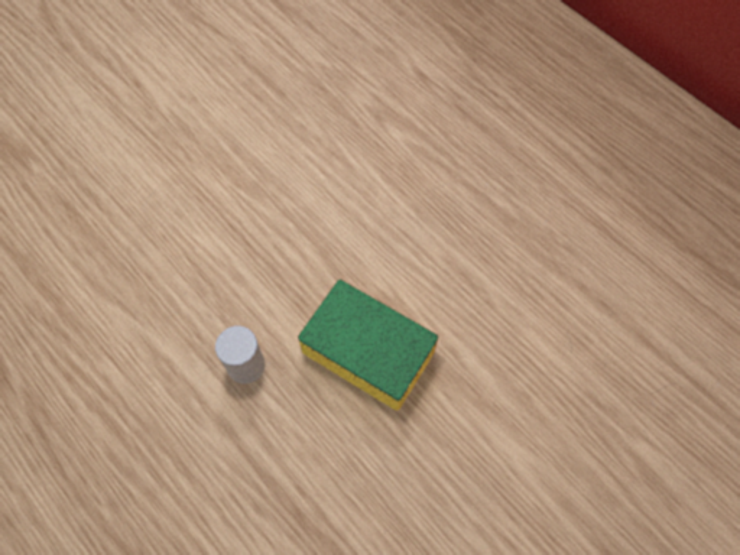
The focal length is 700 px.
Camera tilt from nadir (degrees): 25°
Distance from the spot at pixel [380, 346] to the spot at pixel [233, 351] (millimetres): 111 mm
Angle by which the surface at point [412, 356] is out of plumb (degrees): 90°
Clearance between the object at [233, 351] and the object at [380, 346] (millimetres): 30 mm
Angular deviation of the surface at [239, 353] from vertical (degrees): 89°
